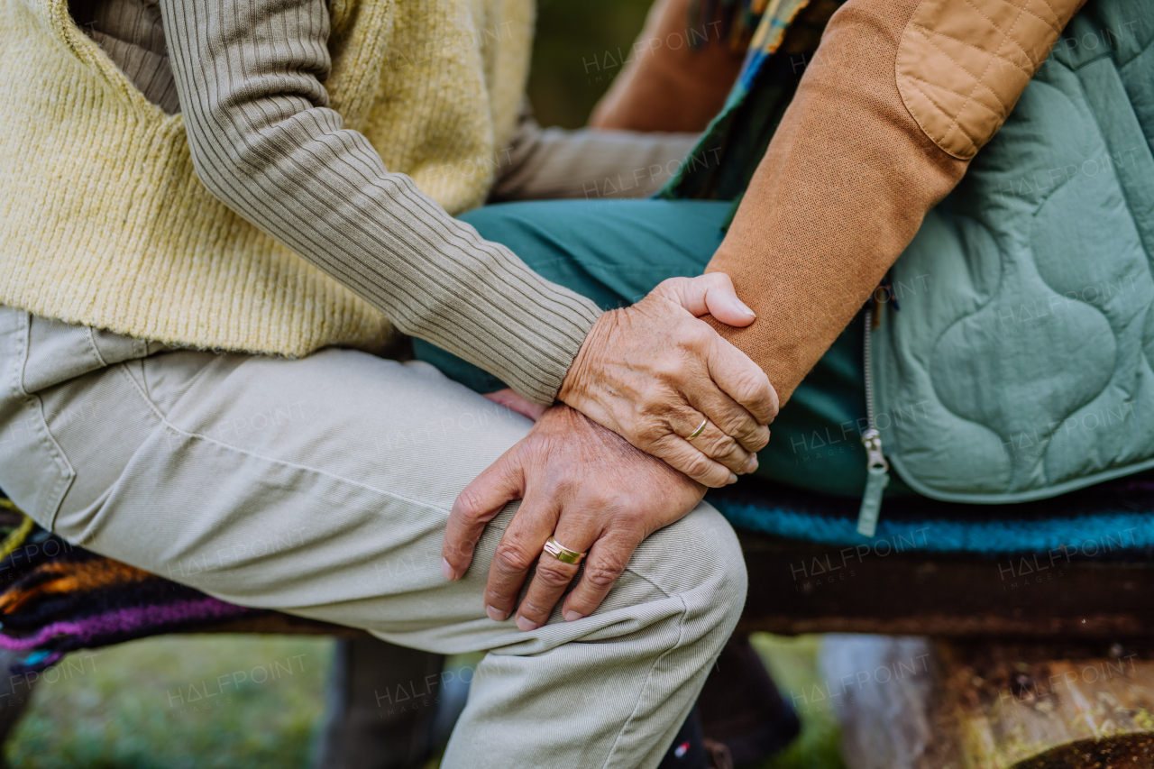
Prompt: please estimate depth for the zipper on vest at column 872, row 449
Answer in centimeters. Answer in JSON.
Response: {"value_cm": 60.9}

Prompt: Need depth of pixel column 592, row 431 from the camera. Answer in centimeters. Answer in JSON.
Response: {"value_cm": 56.8}

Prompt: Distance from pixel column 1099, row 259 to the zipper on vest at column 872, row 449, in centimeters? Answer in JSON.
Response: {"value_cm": 18.5}

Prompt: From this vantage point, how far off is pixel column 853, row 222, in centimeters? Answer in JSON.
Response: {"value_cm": 55.5}

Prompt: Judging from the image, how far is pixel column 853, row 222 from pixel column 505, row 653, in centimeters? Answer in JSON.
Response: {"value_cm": 34.1}

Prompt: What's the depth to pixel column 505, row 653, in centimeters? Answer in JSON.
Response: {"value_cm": 57.9}

